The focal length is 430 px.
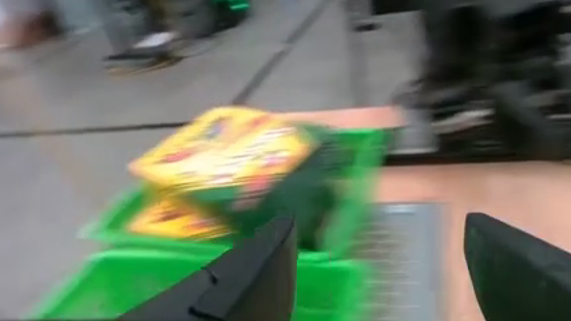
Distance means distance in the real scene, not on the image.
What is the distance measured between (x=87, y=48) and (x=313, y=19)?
2.803 meters

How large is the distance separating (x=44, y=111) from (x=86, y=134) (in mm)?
915

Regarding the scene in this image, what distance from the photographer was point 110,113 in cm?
361.4

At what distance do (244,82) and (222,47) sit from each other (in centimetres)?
110.6

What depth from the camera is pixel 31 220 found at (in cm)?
249.0

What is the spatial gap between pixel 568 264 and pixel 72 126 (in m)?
3.853

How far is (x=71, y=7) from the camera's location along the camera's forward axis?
18.291ft

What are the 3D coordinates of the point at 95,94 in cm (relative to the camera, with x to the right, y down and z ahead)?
(-167.1, -59.2, 408.9)

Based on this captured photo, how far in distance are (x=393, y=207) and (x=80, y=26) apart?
246.17 inches

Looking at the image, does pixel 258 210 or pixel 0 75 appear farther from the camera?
pixel 0 75

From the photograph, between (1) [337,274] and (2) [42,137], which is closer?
(1) [337,274]

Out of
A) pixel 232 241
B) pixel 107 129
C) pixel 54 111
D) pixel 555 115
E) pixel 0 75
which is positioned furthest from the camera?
pixel 0 75

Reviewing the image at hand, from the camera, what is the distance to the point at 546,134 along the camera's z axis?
10.99 inches

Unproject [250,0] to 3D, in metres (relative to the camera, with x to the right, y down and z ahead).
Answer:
(-0.440, -2.099, 5.746)

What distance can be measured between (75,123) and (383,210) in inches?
146.10

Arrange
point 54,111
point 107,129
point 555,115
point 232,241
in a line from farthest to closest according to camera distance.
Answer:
1. point 54,111
2. point 107,129
3. point 555,115
4. point 232,241

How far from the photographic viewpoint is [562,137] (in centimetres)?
27.2

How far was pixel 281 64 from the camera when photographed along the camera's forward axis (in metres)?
3.636

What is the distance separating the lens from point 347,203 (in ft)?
0.750

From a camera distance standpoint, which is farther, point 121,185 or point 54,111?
point 54,111

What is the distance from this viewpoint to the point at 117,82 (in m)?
4.219

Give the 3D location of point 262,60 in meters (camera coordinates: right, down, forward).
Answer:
(-0.186, -0.869, 3.820)

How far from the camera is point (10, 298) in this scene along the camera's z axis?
77.61 inches
